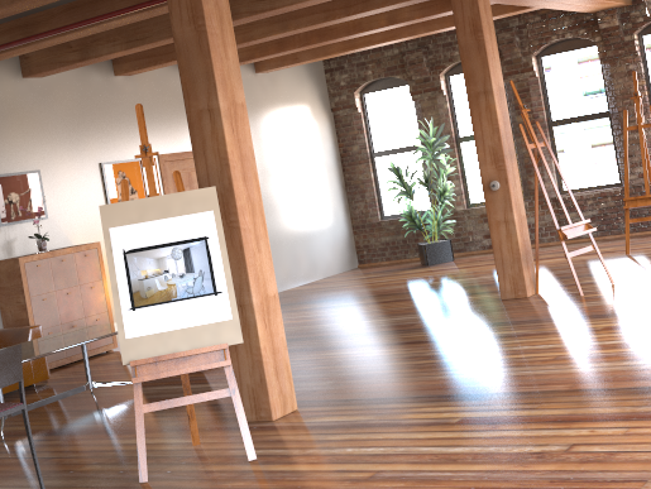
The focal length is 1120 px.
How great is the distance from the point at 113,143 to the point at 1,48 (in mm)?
4011

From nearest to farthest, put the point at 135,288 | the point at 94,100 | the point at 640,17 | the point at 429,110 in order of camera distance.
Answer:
the point at 135,288, the point at 94,100, the point at 640,17, the point at 429,110

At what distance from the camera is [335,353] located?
9.67 metres

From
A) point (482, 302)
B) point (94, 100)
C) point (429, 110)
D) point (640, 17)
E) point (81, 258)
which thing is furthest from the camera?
point (429, 110)

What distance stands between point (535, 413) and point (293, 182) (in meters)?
10.4

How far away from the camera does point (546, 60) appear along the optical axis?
15758 mm

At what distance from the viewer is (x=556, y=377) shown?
284 inches

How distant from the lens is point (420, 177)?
1708cm

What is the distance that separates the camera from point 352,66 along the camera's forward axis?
17.2m

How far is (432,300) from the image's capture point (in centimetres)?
1210

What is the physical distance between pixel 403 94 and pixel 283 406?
33.7 feet

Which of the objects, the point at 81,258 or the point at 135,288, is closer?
the point at 135,288

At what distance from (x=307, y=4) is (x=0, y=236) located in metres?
4.14

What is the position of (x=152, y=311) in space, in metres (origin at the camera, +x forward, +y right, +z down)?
(6.50, -1.00, 0.38)

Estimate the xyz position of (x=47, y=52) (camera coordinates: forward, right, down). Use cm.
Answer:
(1198, -299, -207)

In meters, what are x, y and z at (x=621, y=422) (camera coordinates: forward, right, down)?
(5.85, 1.53, 0.92)

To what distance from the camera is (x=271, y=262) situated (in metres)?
7.50

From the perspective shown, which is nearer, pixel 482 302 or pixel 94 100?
pixel 482 302

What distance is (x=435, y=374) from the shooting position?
797 cm

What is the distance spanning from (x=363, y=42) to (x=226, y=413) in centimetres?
814

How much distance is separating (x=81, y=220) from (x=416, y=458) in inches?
306

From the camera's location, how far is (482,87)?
11.0 m

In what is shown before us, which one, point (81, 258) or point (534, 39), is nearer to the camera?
point (81, 258)
